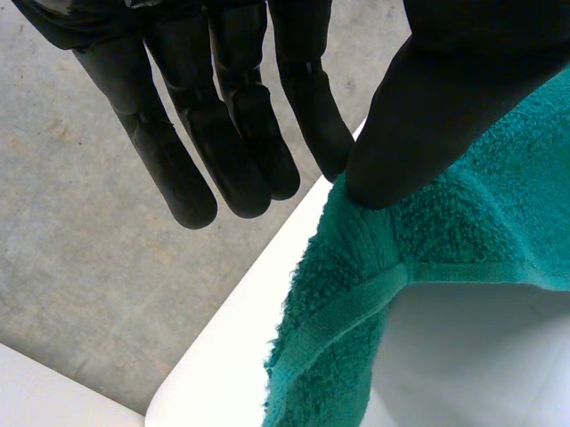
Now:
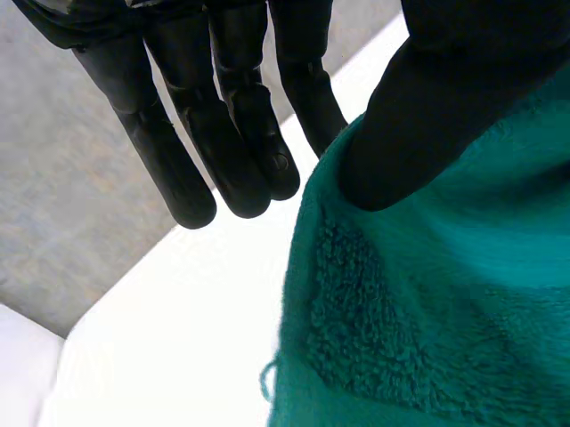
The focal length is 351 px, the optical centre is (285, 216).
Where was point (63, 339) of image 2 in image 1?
[143, 416]
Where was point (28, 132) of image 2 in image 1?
[98, 220]
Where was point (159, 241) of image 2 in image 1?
[221, 304]
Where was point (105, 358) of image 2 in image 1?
out of view
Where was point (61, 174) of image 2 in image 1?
[128, 253]
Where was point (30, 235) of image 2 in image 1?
[105, 315]
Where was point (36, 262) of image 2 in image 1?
[111, 341]
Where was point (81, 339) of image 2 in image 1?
[161, 414]
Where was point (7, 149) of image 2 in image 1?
[81, 237]
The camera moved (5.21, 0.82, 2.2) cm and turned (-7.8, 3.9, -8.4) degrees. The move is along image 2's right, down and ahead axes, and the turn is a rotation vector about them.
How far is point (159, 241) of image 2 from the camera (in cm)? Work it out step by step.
In image 1: (221, 304)
Lens distortion: small
Without the rotation = (221, 304) rotated by (7.8, -3.9, 8.4) degrees = (189, 244)
Shift in x = 189 − 159 = 30 px
Pixels from centre = 189 − 285 = -96 px
Depth = (focal length × move right − pixels from centre × move ahead) / shift = (351 × 5.21 − (-96) × 2.2) / 30 = (1828.71 − (-211.2)) / 30 = 2039.91 / 30 = 68.0 cm
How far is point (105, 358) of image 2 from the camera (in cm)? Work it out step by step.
In image 1: out of view, so can't triangulate
Depth ≈ 46.5 cm
